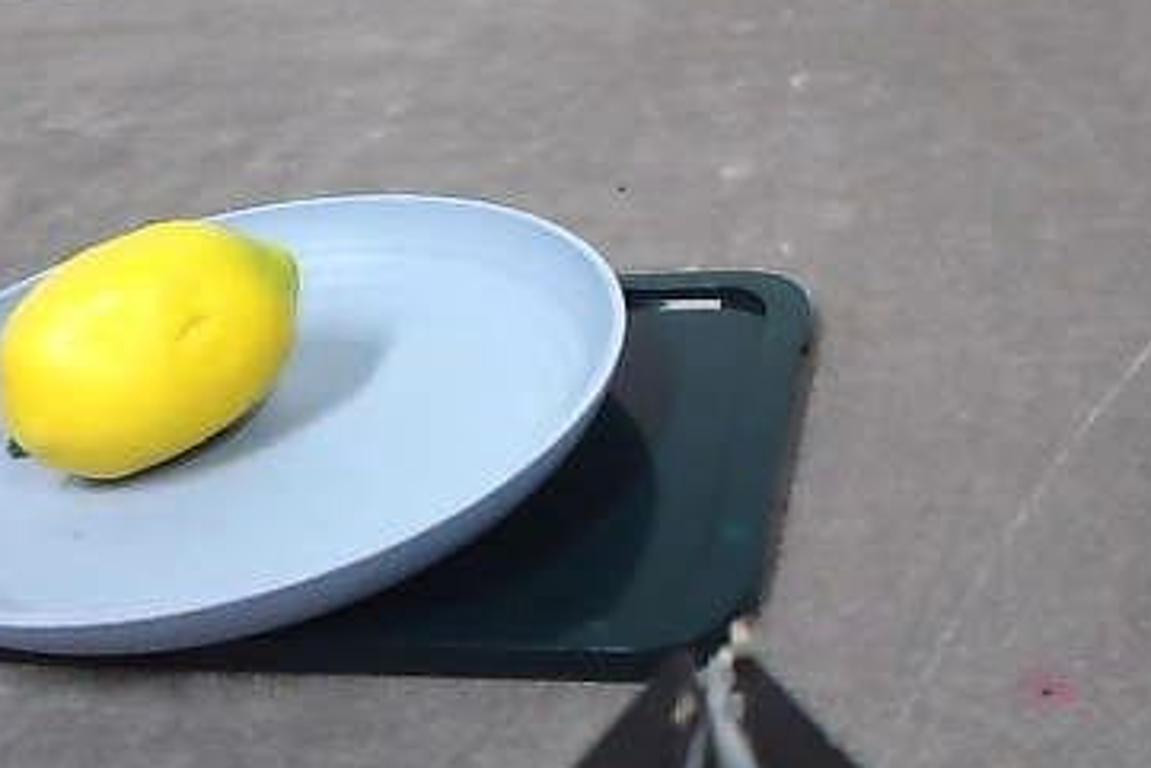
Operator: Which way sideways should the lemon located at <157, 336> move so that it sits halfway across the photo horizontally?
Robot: right
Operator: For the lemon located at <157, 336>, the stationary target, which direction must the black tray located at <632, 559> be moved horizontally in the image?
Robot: left
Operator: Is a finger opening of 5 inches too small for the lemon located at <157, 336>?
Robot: No
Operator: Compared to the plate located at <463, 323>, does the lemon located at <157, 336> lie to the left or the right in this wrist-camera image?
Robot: left
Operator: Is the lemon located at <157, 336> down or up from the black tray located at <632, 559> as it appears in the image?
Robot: up
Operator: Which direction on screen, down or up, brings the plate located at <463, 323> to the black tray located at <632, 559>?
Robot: down
